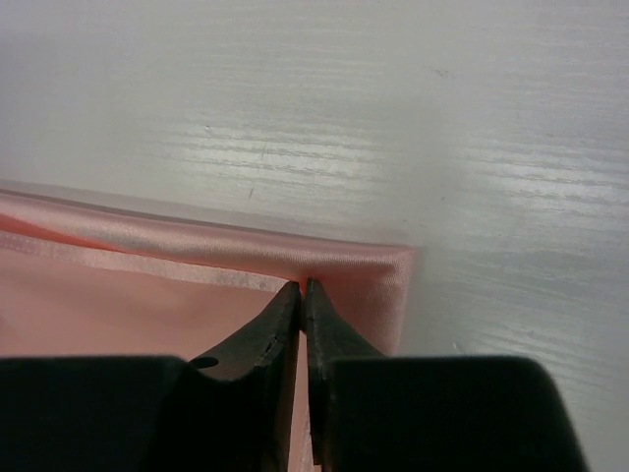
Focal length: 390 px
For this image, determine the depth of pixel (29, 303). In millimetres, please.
roughly 185 millimetres
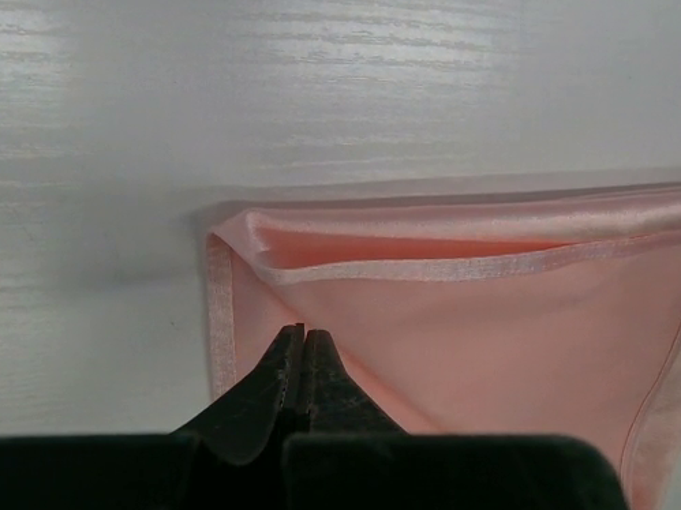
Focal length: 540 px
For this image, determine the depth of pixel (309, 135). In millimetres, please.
roughly 165 millimetres
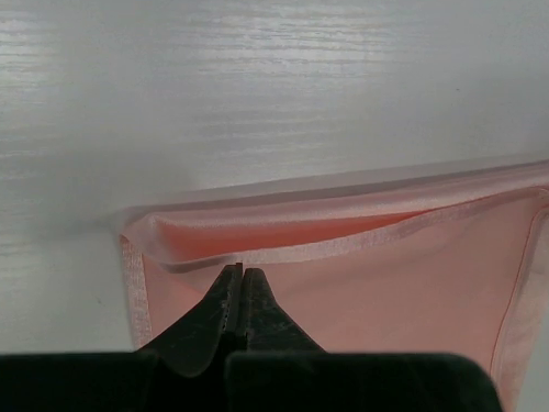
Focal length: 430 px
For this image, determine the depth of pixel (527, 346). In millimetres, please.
roughly 292 millimetres
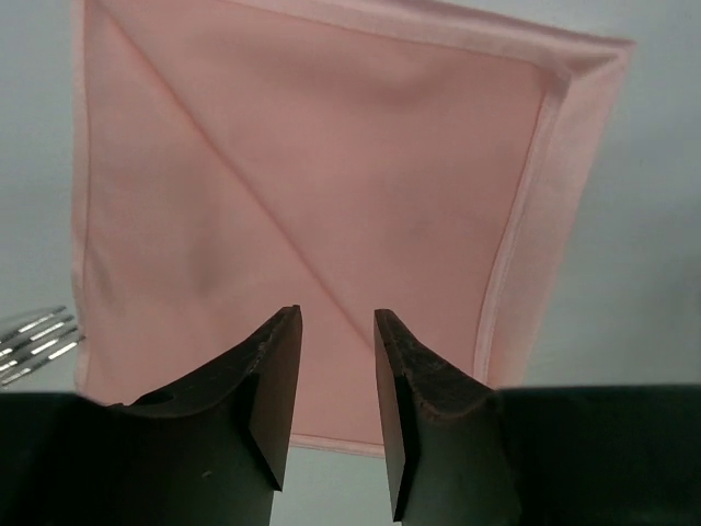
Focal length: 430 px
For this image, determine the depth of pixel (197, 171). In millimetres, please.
roughly 208 millimetres
